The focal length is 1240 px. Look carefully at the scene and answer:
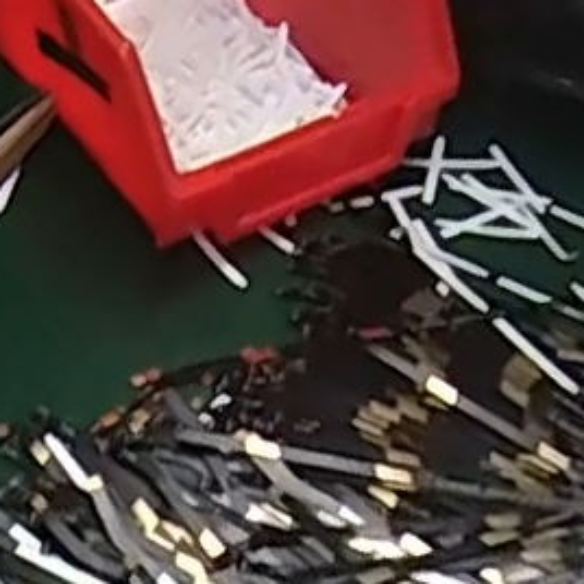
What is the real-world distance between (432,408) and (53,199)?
138 mm

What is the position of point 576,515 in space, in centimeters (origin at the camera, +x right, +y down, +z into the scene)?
(7.1, 5.6, 32.0)

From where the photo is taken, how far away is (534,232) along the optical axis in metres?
0.392

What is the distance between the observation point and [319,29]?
1.378 feet

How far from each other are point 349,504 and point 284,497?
0.016 meters

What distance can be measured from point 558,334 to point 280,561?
4.50 inches

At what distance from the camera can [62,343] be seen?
35.0 cm

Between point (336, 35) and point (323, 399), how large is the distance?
0.138 metres

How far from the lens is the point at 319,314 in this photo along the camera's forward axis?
0.360 m

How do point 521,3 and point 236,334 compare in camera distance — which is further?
point 521,3

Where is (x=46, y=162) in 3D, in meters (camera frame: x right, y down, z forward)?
(-0.079, -0.042, 0.395)

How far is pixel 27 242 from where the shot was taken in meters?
0.377

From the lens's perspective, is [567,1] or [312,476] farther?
[567,1]

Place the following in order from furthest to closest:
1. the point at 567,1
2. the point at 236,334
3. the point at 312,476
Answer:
the point at 567,1 > the point at 236,334 > the point at 312,476

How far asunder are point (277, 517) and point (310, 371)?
0.160 ft

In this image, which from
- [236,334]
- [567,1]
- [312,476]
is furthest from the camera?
[567,1]

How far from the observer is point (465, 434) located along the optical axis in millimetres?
333

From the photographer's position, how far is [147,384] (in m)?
0.338

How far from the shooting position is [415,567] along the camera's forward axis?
0.305 meters

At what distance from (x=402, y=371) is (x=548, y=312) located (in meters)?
0.052

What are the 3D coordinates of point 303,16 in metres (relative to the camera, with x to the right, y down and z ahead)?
(0.004, -0.094, 0.424)

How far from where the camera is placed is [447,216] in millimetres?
393

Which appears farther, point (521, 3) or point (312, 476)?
point (521, 3)
